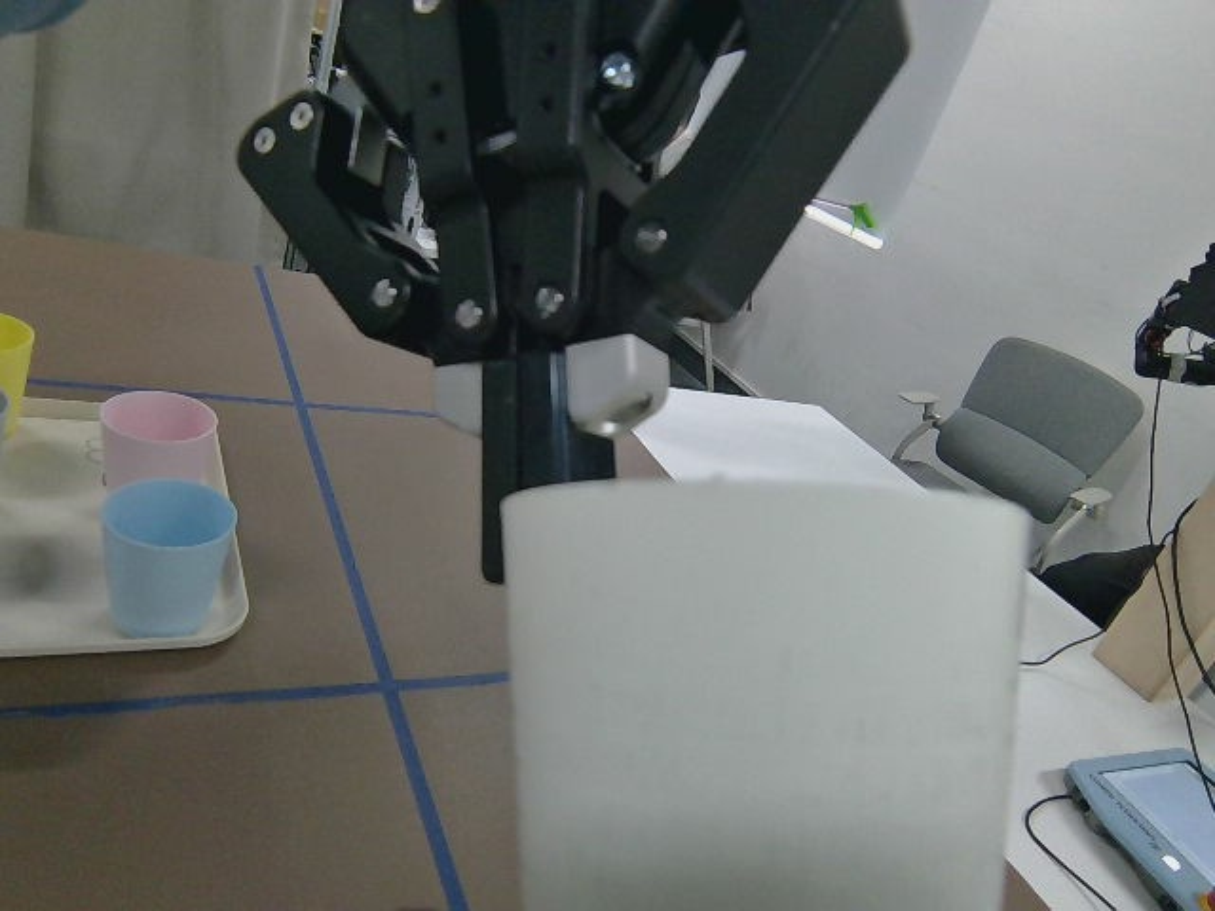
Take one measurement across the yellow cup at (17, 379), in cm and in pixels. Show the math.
Actual span ≈ 8.5 cm
Edges: (17, 319), (17, 426)
Apparent span = 426 − 319 = 107 px
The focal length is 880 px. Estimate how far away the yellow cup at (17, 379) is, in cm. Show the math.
Depth = focal length × actual span ÷ apparent span = 880 × 8.5 ÷ 107 = 69.9 cm
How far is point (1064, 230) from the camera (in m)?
2.626
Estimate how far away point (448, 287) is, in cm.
16.2
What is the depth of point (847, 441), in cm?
162.3
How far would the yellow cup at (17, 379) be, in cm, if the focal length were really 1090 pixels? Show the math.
Depth = focal length × actual span ÷ apparent span = 1090 × 8.5 ÷ 107 = 86.6 cm
